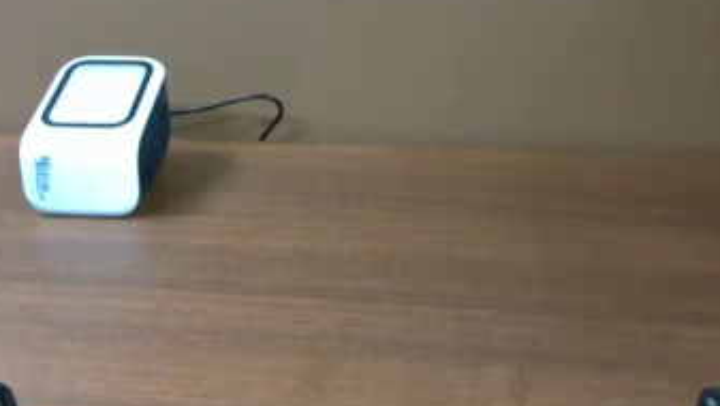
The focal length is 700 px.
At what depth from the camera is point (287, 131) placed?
0.651 metres

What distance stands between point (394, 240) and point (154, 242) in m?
0.168

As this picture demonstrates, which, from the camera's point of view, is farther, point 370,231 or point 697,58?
point 697,58

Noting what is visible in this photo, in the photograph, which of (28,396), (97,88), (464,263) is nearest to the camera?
(28,396)

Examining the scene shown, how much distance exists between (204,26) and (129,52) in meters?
0.076

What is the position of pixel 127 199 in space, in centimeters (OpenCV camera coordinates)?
(-17.1, -0.3, 50.7)

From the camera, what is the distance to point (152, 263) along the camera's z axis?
465 mm

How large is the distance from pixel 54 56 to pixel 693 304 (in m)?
0.561

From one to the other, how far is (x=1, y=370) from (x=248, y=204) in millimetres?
215

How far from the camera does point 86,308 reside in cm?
42.1

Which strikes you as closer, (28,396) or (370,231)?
(28,396)

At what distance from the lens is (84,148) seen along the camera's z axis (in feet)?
1.618

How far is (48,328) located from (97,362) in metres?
0.048

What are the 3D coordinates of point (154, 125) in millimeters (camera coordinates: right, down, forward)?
(-159, -61, 534)

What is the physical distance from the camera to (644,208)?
1.752ft

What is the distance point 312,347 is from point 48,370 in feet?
0.468

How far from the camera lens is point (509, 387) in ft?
1.205

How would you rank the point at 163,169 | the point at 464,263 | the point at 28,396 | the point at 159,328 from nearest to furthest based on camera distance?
the point at 28,396 → the point at 159,328 → the point at 464,263 → the point at 163,169

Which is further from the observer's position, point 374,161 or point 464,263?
point 374,161

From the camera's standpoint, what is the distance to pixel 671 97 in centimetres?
61.3

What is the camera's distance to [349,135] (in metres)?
0.650

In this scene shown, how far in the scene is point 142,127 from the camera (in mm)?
509

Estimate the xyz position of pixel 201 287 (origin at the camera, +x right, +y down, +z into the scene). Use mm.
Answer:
(-100, 53, 441)
